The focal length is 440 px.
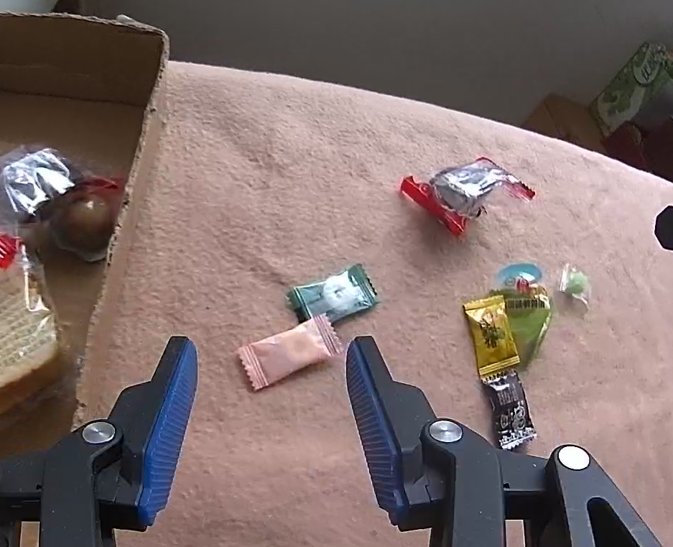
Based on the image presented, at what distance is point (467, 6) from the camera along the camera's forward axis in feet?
2.143

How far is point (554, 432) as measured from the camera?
25.0cm

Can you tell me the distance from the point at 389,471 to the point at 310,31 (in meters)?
0.766

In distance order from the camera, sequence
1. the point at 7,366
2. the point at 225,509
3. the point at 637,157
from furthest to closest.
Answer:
the point at 637,157
the point at 225,509
the point at 7,366

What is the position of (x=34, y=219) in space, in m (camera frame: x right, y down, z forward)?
(-0.124, -0.021, 0.152)

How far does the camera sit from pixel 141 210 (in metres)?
0.219

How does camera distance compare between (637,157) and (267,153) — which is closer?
(267,153)

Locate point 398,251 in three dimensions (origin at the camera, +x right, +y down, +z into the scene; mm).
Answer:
(37, -13, 261)

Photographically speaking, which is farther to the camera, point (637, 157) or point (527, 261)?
point (637, 157)

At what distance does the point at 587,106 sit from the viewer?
90.4cm

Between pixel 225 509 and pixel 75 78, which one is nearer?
pixel 225 509

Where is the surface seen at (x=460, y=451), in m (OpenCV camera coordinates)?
(0.024, 0.033, 0.077)

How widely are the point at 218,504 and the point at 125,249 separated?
125 millimetres

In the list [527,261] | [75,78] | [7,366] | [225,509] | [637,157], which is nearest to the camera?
[7,366]

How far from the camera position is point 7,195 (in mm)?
143

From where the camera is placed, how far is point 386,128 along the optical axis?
0.297 meters

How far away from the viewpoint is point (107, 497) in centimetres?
6.3

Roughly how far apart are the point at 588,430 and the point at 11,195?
36.0 cm

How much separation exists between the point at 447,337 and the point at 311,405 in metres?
0.090

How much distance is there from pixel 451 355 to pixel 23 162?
24.2cm

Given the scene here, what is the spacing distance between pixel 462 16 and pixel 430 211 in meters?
0.608

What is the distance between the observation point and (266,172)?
0.252 m

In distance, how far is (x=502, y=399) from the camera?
0.780ft
